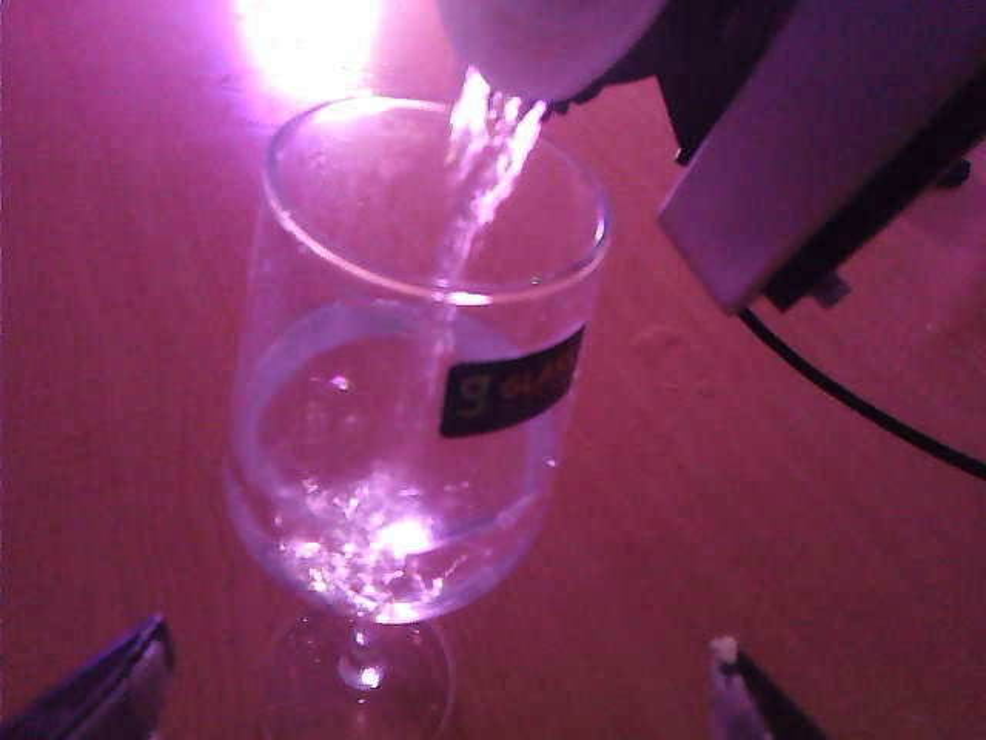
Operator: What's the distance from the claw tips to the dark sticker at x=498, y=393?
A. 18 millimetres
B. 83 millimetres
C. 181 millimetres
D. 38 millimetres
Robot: D.
